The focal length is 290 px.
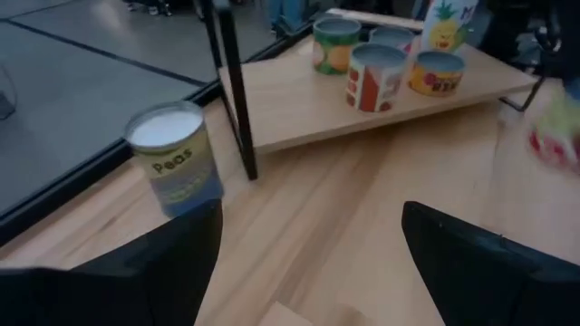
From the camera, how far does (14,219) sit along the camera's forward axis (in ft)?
0.914

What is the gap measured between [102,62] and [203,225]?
3.112 m

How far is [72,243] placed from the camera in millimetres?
273

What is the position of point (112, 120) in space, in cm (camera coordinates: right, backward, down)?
(-117.1, -190.5, -29.8)

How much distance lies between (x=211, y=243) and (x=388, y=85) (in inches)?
11.18

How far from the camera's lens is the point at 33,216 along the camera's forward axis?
290mm

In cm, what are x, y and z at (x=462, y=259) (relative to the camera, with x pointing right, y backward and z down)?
(4.5, -7.6, 2.4)

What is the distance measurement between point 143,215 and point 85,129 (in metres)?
1.954

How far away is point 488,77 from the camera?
39.4 cm

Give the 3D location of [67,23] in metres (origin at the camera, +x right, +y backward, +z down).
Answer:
(-2.547, -3.297, -1.629)

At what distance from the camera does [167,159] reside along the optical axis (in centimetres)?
23.3

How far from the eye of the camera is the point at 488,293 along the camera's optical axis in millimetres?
68

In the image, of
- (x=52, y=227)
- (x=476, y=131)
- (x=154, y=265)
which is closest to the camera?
(x=154, y=265)

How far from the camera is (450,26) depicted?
16.12 inches

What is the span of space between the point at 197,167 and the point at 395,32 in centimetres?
35.8

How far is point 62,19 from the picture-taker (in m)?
3.403

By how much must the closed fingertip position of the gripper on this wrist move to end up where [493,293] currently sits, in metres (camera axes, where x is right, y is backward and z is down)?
(0.036, 0.043, 0.010)

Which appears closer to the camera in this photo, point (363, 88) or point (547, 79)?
point (363, 88)

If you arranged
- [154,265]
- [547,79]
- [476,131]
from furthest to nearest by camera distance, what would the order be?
[547,79], [476,131], [154,265]

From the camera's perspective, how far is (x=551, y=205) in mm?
291

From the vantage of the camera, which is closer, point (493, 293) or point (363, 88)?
point (493, 293)

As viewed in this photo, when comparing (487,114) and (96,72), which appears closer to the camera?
(487,114)

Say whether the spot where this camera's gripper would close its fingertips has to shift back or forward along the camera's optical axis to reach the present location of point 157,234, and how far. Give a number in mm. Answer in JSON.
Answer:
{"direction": "back", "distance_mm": 35}

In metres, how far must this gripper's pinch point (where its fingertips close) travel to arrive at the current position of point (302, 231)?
0.171

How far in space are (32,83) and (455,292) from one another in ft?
10.181

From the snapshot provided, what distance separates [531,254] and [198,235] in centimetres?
8.3

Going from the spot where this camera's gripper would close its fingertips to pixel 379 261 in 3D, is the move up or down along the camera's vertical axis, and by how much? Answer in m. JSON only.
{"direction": "down", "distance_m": 0.062}
